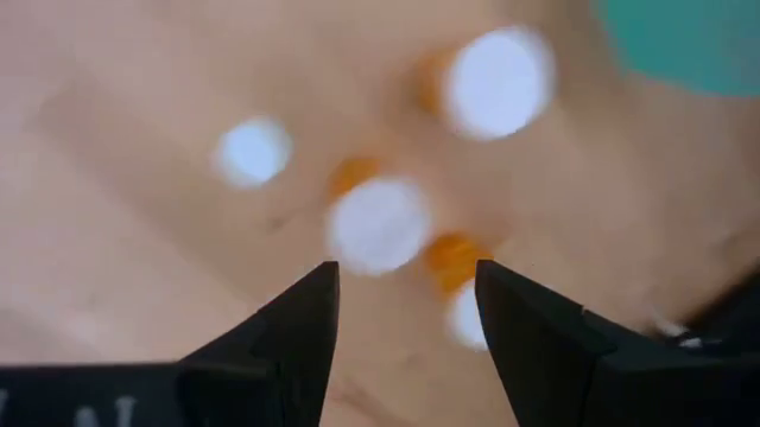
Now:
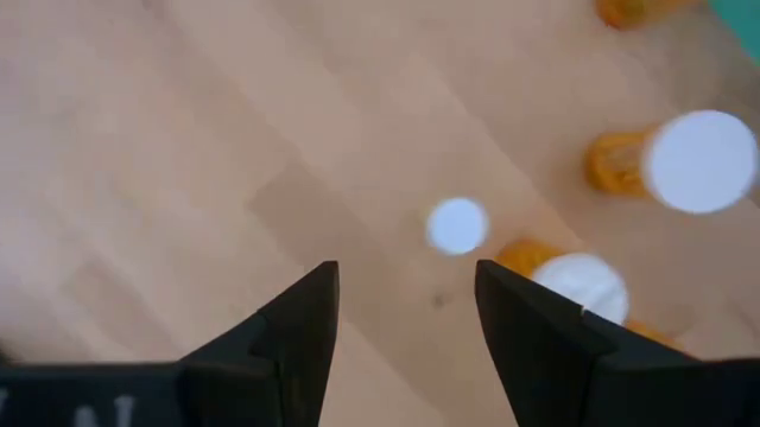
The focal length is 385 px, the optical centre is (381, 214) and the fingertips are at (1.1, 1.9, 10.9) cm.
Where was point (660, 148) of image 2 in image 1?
[459, 74]
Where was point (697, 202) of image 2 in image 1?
[501, 124]
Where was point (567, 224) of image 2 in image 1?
[394, 148]
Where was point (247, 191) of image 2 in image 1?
[26, 107]
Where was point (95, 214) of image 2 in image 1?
out of view
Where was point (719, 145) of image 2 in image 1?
[509, 68]
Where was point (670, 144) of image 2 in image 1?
[468, 69]
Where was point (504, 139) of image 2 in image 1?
[328, 55]
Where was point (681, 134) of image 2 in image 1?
[476, 58]
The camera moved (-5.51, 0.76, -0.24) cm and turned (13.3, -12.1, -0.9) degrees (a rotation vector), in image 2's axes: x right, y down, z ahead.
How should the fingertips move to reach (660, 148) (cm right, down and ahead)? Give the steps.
In image 1: (459, 74)
Lens distortion: small
Without the rotation = (459, 74) rotated by (-13.3, 12.1, 0.9) degrees = (544, 165)
Disparity in x = 544 - 660 = -116 px
Pixels from centre = 544 - 381 = 163 px
Depth = (focal length * move right - pixels from centre * move ahead) / disparity = (385 * (-5.51) - 163 * (-0.24)) / (-116) = (-2121.35 - (-39.12)) / (-116) = -2082.23 / (-116) = 18.0 cm
Right of the camera: about 13.3 cm
Down from the camera: about -3.1 cm
Offset = (right, down, depth) - fingertips = (13.3, -3.1, 18.0) - (1.1, 1.9, 10.9) = (12.2, -5.0, 7.1) cm
Between the fingers? no
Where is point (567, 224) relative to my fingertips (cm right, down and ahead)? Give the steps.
In image 1: (394, 148)
Lens distortion: small
Without the rotation = (394, 148) rotated by (-13.3, 12.1, 0.9) degrees = (477, 239)
Disparity in x = 477 - 567 = -90 px
Pixels from centre = 477 - 381 = 96 px
Depth = (focal length * move right - pixels from centre * move ahead) / disparity = (385 * (-5.51) - 96 * (-0.24)) / (-90) = (-2121.35 - (-23.04)) / (-90) = -2098.31 / (-90) = 23.3 cm
Right of the camera = (x - centre x) * depth / focal length = (567 - 381) * 23.3 / 385 = 11.3 cm
Down from the camera = (y - centre y) * depth / focal length = (224 - 214) * 23.3 / 385 = 0.6 cm
Offset = (right, down, depth) - fingertips = (11.3, 0.6, 23.3) - (1.1, 1.9, 10.9) = (10.2, -1.3, 12.4) cm
Between the fingers? no
